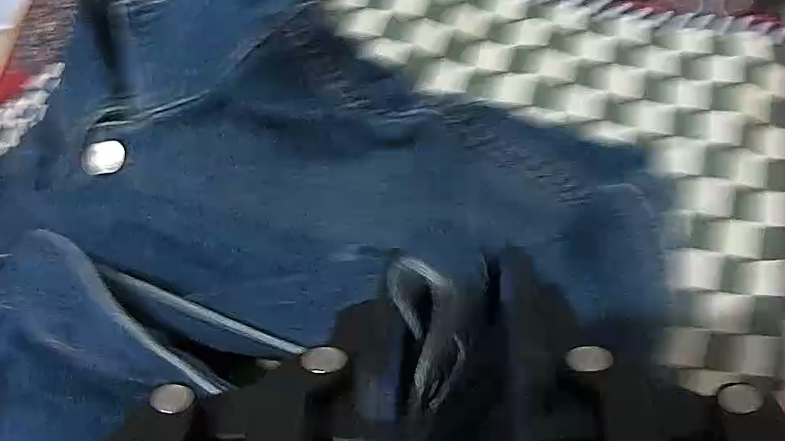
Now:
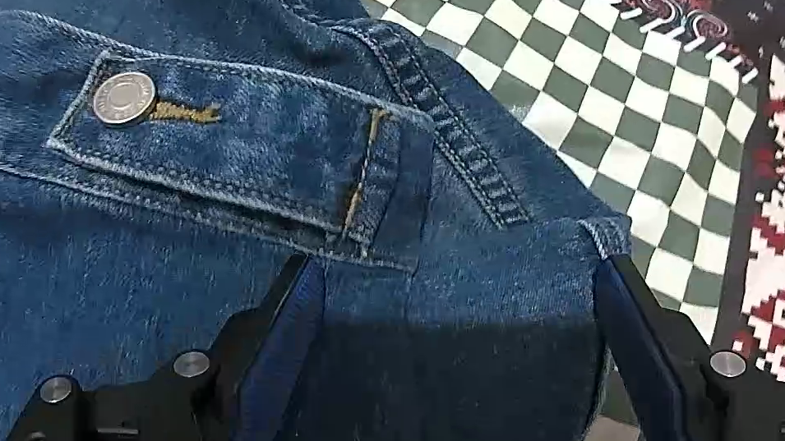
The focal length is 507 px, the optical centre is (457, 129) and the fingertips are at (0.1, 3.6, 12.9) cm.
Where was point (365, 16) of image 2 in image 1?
[436, 100]
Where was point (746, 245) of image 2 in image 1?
out of view
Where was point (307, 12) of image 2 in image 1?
[387, 112]
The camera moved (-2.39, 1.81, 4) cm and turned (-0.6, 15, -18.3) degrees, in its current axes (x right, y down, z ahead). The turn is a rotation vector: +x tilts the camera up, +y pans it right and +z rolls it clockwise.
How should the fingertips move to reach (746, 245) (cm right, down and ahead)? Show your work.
In image 1: out of view, so can't triangulate
Depth ≈ 15.3 cm
Right of the camera ≈ 10.1 cm
Down from the camera ≈ 4.1 cm
From the fingertips = (right, down, depth) - fingertips = (10.1, 4.1, 15.3) - (0.1, 3.6, 12.9) = (10.0, 0.5, 2.4) cm
Between the fingers? no
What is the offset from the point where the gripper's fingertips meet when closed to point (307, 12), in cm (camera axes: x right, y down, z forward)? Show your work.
In image 1: (387, 112)
Lens distortion: too large to triangulate
Depth ≈ 14.3 cm
Right of the camera ≈ -4.5 cm
Down from the camera ≈ -3.5 cm
From the fingertips = (right, down, depth) - fingertips = (-4.5, -3.5, 14.3) - (0.1, 3.6, 12.9) = (-4.6, -7.1, 1.4) cm
Between the fingers? no
